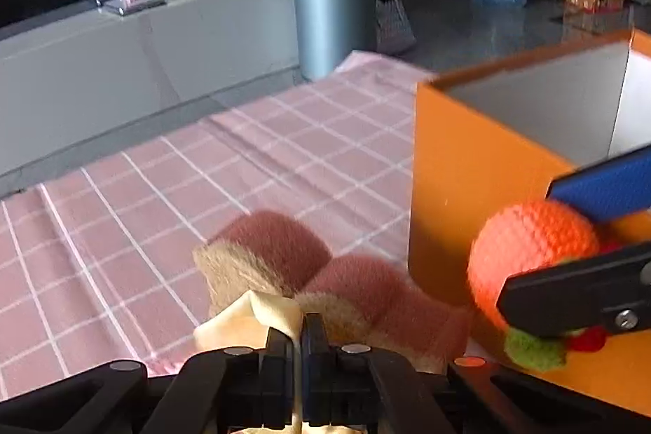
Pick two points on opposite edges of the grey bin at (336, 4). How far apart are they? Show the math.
Real span ~ 23.6 cm
Edge pixels: (296, 14), (375, 8)
Span in the image = sqrt((375 - 296)**2 + (14 - 8)**2) = 79 px
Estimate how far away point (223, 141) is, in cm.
44.0
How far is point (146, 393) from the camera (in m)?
0.089
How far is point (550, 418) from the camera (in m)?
0.076
